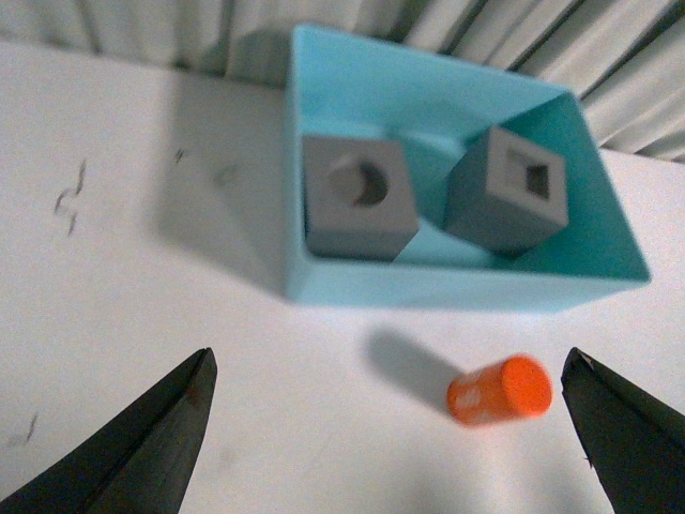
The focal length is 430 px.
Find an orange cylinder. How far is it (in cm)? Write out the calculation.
Position in the image: (499, 390)
Edges: (494, 365), (504, 422)
Apparent span = sqrt((504 - 494)^2 + (422 - 365)^2) = 58 px
Real span: about 4.2 cm
Depth = focal length * real span / apparent span = 430 * 4.2 / 58 = 31.1 cm
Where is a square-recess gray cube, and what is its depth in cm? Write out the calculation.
Position in the image: (481, 214)
Edges: (452, 170), (567, 221)
Apparent span = sqrt((567 - 452)^2 + (221 - 170)^2) = 126 px
Real span: about 13.0 cm
Depth = focal length * real span / apparent span = 430 * 13.0 / 126 = 44.4 cm
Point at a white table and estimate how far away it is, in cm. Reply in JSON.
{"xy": [138, 321], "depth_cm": 33.0}
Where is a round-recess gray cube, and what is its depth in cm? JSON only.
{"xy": [334, 218], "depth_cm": 32.3}
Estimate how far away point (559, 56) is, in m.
0.441
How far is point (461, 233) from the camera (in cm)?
44.7
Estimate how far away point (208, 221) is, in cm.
38.3
